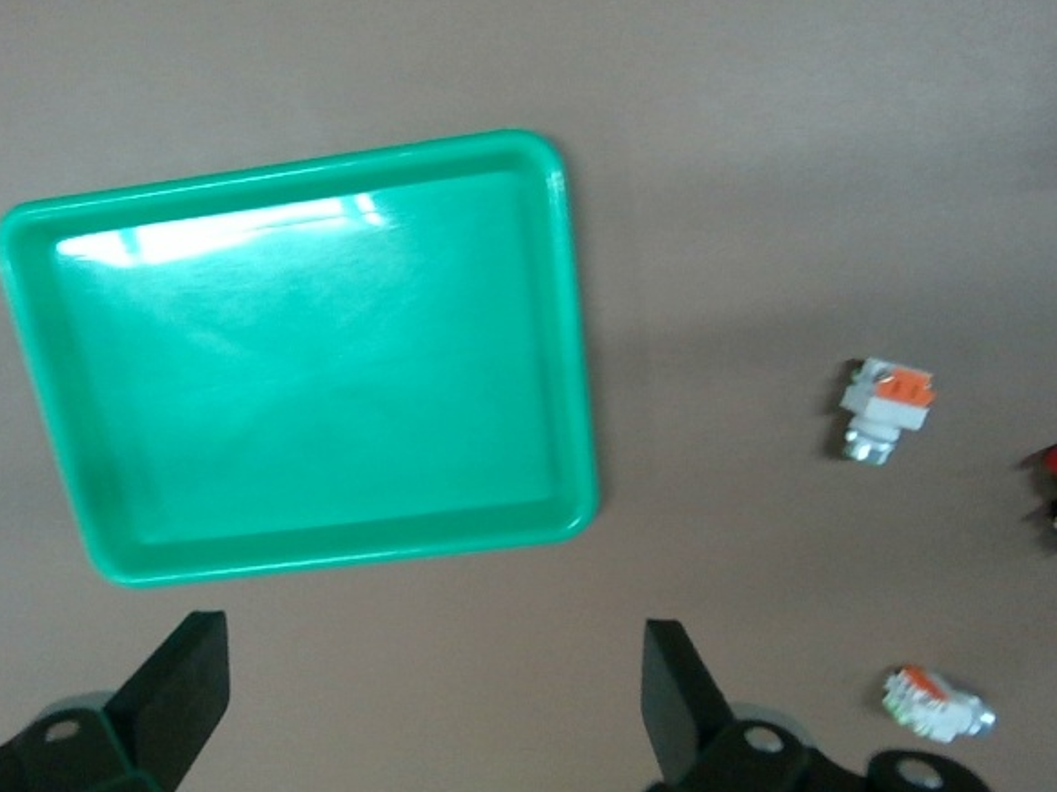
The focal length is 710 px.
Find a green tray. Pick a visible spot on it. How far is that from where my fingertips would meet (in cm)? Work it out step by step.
Where the fingertips would meet: pixel (436, 658), depth ~ 16.4 cm
Green tray: pixel (302, 365), depth ~ 45.0 cm
Forward = object depth - fingertip depth = 45.0 - 16.4 = 28.6 cm
Right of the fingertips ~ -10.3 cm
Down from the fingertips ~ -7.9 cm
Total distance = sqrt(forward**2 + right**2 + down**2) = sqrt(28.6**2 + (-10.3)**2 + (-7.9)**2) = 31.4 cm
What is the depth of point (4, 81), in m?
0.407
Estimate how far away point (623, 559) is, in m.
0.485
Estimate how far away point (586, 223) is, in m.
0.425
